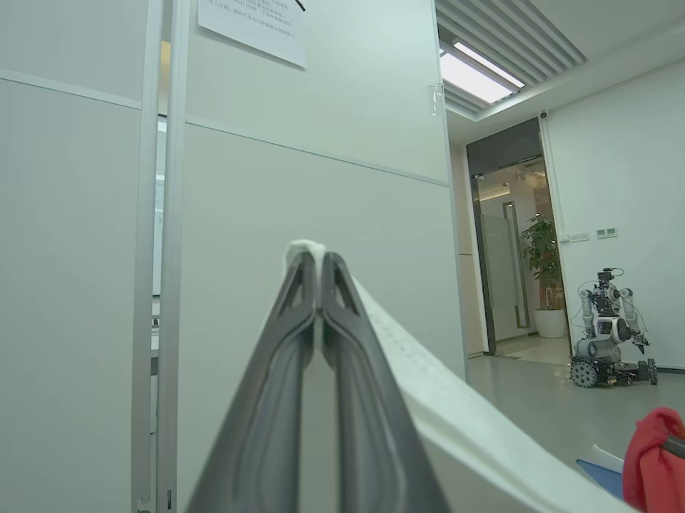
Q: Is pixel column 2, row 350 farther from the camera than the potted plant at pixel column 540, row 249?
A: no
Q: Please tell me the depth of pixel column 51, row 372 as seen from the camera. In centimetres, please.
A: 52.6 centimetres
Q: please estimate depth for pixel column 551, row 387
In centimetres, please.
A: 348.3 centimetres
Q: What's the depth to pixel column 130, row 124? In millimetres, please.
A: 652 millimetres
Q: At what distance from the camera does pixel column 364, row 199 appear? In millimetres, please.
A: 1070 millimetres
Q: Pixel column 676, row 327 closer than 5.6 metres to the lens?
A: yes
